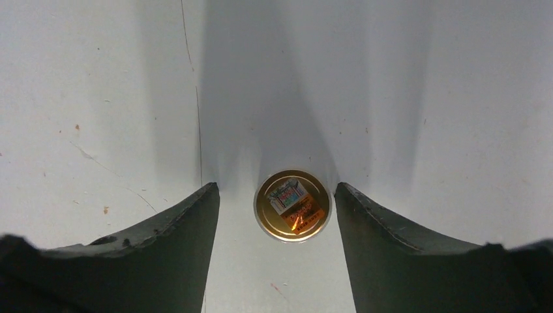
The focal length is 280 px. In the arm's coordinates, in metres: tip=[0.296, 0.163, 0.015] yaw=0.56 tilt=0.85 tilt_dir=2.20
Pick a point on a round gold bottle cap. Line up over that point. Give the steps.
Round gold bottle cap: pixel (293, 203)
Where the gripper would land: (277, 189)
Error right in the image ≈ 0.008 m
Error up in the image ≈ -0.005 m
Image right, in the arm's axes = (cos(yaw), sin(yaw)) = (cos(0.56), sin(0.56)) = (0.847, 0.531)
Image up, in the arm's axes = (-sin(yaw), cos(yaw)) = (-0.531, 0.847)
Move = error right * image right + error up * image up = 0.008 * (0.847, 0.531) + (-0.005) * (-0.531, 0.847) = (0.009, 0.000) m
New position = tip + move = (0.296, 0.163) + (0.009, 0.000) = (0.305, 0.163) m
Distance to move = sqrt(0.009^2 + 0.000^2) = 0.009 m
Lined up to begin with (within 0.02 m)? 0.009 < 0.02, so yes
